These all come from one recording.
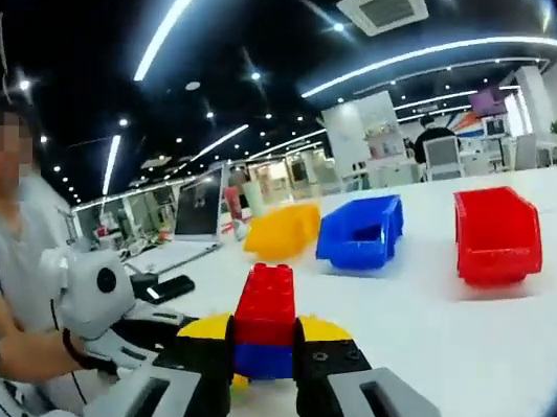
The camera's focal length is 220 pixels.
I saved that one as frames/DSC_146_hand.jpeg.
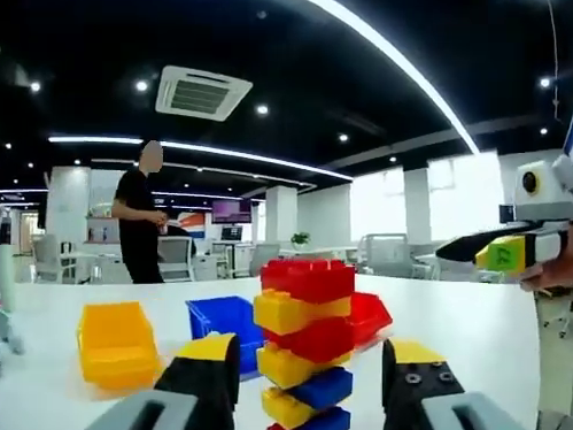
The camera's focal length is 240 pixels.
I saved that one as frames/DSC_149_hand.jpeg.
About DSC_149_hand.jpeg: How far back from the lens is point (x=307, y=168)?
518.9 cm

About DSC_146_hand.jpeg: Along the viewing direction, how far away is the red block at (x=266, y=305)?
11.2 cm

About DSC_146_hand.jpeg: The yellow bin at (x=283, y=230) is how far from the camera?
43.8 cm

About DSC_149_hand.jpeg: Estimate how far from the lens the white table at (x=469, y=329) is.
34.5 cm

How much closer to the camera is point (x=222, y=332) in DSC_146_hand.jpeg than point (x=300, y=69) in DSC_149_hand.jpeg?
229.0 cm

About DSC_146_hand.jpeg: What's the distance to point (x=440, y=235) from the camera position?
32.2 cm

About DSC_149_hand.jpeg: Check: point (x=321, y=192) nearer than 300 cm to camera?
no

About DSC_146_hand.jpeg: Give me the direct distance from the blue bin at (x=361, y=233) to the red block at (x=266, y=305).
34.9 cm

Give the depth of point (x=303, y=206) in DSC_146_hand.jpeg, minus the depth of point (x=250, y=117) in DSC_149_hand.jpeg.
-287.3 cm

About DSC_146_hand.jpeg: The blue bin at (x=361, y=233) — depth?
41.6 cm

